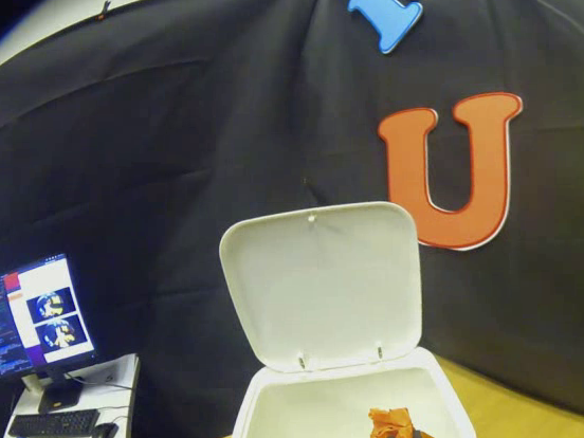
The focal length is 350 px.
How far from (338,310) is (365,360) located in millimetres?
79

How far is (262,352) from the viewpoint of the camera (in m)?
0.352

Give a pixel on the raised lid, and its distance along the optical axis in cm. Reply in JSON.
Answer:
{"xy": [322, 284], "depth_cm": 33.4}

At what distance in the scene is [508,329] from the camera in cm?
43.9

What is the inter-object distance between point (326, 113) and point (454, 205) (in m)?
0.550

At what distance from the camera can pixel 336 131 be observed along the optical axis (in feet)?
2.918

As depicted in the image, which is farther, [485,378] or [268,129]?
[268,129]

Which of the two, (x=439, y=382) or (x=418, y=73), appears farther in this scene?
(x=418, y=73)

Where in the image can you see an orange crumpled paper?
[395, 423]

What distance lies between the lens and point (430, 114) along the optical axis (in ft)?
1.847

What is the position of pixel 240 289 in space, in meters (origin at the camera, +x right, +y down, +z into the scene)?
(-0.054, 0.078, 0.338)

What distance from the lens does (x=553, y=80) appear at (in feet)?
1.064

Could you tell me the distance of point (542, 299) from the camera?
376 millimetres

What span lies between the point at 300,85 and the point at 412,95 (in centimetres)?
53.5

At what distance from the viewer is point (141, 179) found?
992 mm

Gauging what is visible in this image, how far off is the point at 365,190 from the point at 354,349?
1.666ft

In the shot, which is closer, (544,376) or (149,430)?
(544,376)

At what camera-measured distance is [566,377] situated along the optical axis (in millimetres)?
337

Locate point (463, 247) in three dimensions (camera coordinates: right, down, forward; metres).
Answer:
(0.287, 0.047, 0.515)
